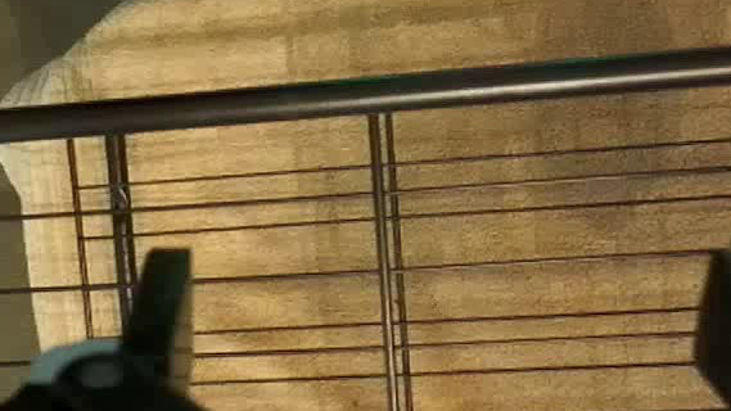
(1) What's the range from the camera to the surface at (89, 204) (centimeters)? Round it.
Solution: 67
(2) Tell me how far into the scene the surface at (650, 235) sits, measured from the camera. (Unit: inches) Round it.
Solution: 26
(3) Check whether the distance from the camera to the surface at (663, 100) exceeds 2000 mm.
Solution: No
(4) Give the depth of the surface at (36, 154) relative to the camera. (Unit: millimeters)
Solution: 662
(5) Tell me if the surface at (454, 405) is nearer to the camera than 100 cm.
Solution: Yes
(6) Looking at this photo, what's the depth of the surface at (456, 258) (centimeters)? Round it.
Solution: 66
